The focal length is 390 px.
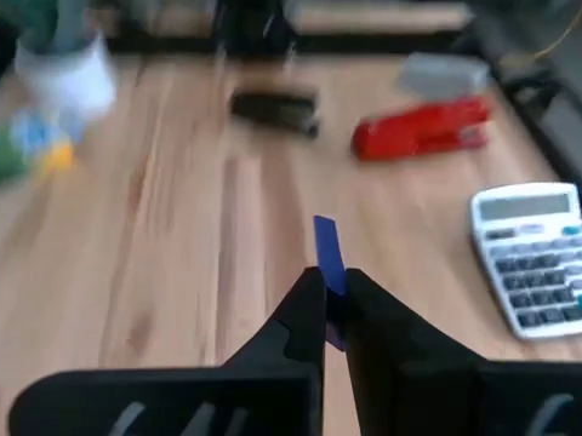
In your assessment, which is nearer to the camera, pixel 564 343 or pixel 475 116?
pixel 564 343

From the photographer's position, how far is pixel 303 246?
39.5 centimetres

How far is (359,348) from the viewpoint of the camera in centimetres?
7.8

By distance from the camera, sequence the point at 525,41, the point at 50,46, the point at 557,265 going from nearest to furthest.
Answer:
the point at 557,265, the point at 50,46, the point at 525,41

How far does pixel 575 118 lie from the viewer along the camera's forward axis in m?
1.95

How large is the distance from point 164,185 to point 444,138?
338 mm

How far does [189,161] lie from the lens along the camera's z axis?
18.35 inches

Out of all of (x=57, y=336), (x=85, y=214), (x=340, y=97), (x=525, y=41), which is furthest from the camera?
(x=525, y=41)

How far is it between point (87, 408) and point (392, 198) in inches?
16.73

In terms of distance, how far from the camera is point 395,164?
1.551 feet

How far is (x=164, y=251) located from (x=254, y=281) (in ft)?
0.31

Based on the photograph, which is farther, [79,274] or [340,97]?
[340,97]

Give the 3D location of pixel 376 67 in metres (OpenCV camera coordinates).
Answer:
(0.134, -0.236, 0.608)

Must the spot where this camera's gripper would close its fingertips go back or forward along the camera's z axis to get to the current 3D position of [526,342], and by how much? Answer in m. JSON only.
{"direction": "forward", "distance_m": 0.229}

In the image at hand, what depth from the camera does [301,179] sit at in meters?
0.45

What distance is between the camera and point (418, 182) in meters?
0.46

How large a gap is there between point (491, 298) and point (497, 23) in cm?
286.7

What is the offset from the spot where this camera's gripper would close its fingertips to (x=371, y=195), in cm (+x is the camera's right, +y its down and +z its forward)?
(7.8, -4.4, 33.1)

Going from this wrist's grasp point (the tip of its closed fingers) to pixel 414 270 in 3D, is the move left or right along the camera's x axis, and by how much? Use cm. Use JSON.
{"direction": "right", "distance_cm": 10.7}

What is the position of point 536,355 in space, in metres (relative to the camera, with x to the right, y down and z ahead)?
(0.212, 0.119, 0.330)

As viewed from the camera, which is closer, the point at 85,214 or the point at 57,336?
the point at 57,336

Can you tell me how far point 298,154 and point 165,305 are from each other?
0.24 metres

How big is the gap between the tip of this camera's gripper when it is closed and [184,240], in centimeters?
31.0

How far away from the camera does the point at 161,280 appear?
14.41 inches

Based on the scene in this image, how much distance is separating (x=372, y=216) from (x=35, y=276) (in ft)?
1.09

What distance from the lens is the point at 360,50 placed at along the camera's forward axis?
0.62 metres

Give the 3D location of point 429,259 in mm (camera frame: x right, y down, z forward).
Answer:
(139, 42, 388)
